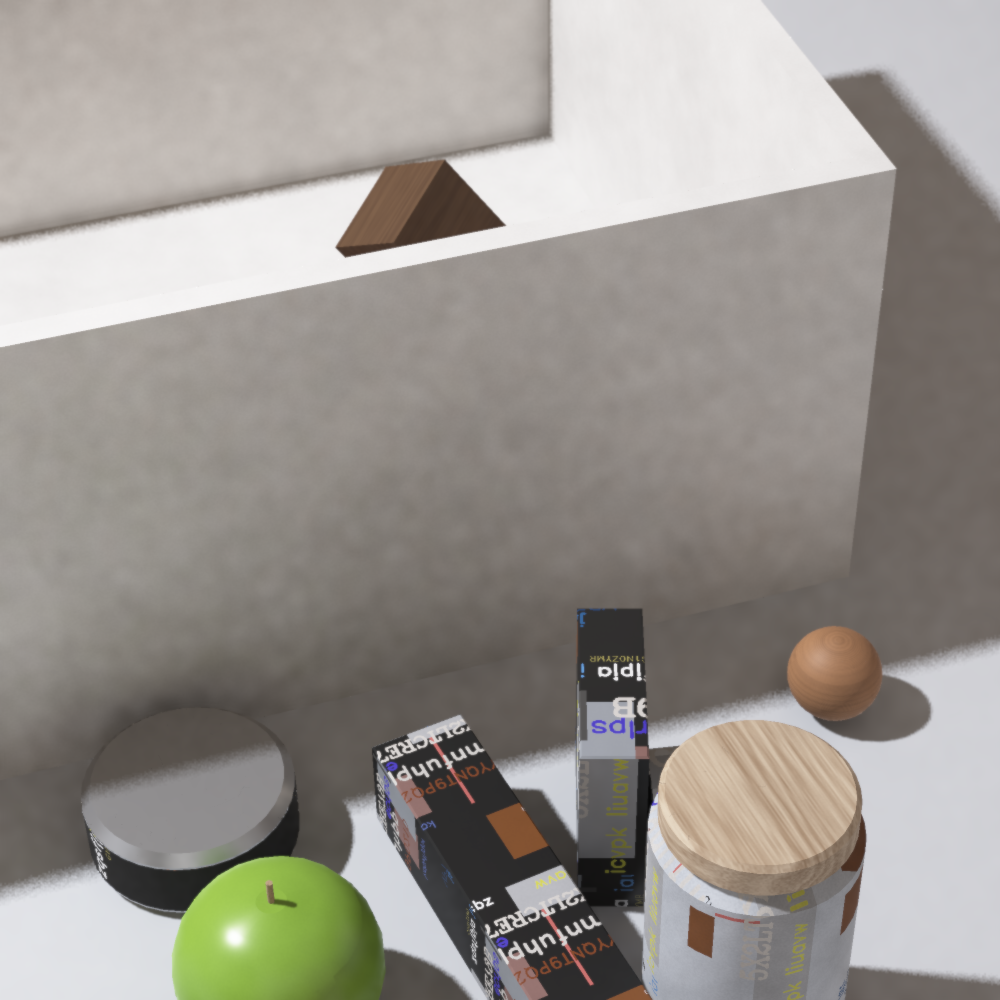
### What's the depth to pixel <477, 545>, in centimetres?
97.7

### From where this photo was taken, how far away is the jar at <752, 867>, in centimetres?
76.3

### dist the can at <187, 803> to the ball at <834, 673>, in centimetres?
27.0

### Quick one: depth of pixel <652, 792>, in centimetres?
93.1

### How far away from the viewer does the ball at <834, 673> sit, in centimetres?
97.0

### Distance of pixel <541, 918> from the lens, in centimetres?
86.5

